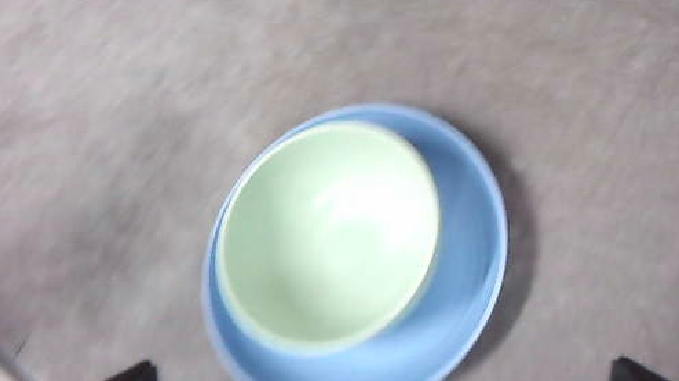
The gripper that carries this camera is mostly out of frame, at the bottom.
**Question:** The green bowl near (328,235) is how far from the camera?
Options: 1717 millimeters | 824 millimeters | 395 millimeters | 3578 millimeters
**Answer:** 395 millimeters

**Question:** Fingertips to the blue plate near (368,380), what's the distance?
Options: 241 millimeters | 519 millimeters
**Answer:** 241 millimeters

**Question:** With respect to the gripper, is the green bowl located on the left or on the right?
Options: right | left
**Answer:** left

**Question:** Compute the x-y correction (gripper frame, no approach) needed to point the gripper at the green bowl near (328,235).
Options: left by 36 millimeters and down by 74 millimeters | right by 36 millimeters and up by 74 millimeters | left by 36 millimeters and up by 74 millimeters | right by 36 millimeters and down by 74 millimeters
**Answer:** left by 36 millimeters and down by 74 millimeters

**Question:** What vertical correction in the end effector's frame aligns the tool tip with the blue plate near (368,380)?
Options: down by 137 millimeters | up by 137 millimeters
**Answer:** down by 137 millimeters

